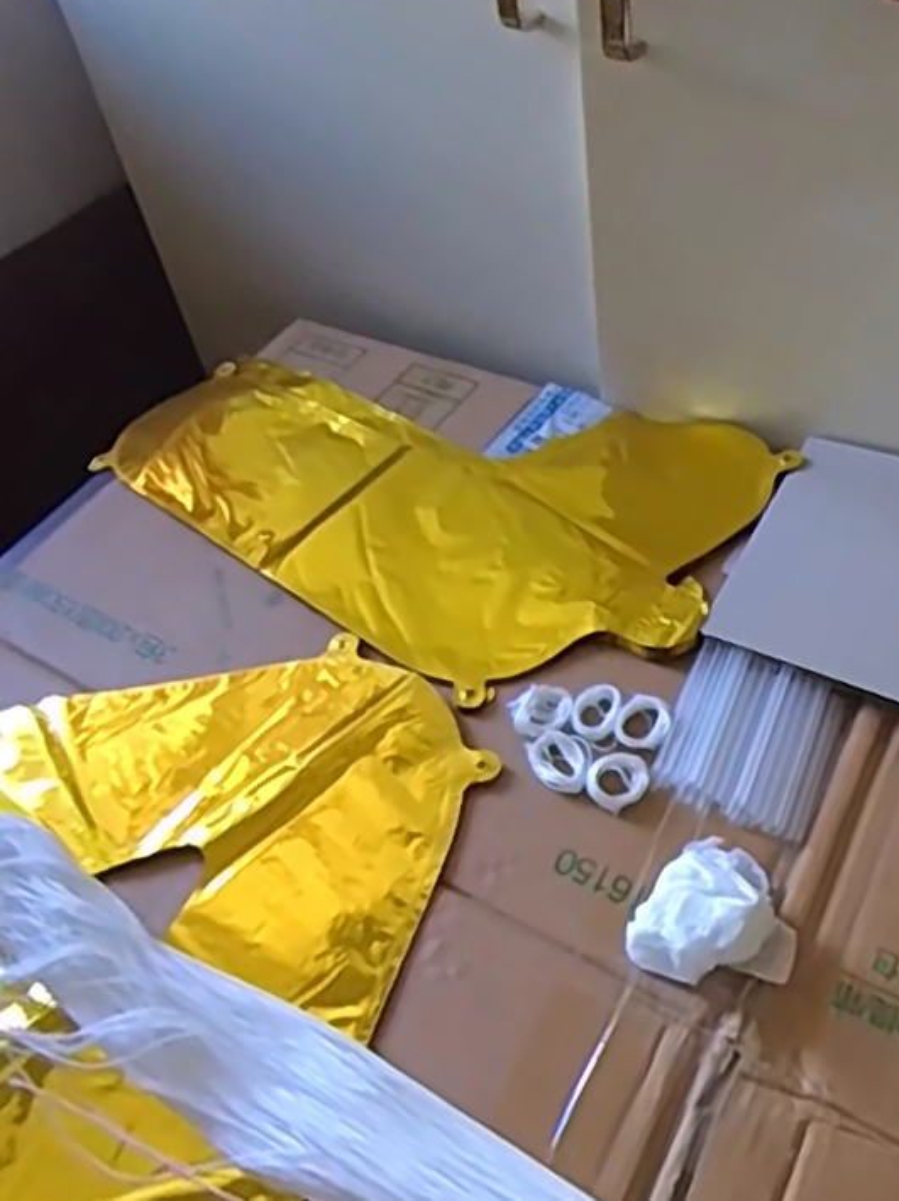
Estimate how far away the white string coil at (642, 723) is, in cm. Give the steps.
Edge pixels: (642, 694), (642, 751)
Real span ~ 2.7 cm
Span in pixels = 751 - 694 = 57 px
Focal length ~ 1050 px
Depth = focal length * real span / span in pixels = 1050 * 2.7 / 57 = 49.7 cm
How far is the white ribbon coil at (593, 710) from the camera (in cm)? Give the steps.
Edge pixels: (597, 684), (597, 744)
Real span ~ 2.9 cm
Span in pixels = 744 - 684 = 60 px
Depth = focal length * real span / span in pixels = 1050 * 2.9 / 60 = 50.8 cm
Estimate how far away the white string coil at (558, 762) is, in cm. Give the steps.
Edge pixels: (527, 760), (591, 760)
Real span ~ 3.0 cm
Span in pixels = 591 - 527 = 64 px
Depth = focal length * real span / span in pixels = 1050 * 3.0 / 64 = 49.2 cm
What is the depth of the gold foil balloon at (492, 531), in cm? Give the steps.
Edge pixels: (94, 460), (721, 545)
Real span ~ 38.3 cm
Span in pixels = sqrt((721 - 94)**2 + (545 - 460)**2) = 633 px
Depth = focal length * real span / span in pixels = 1050 * 38.3 / 633 = 63.5 cm
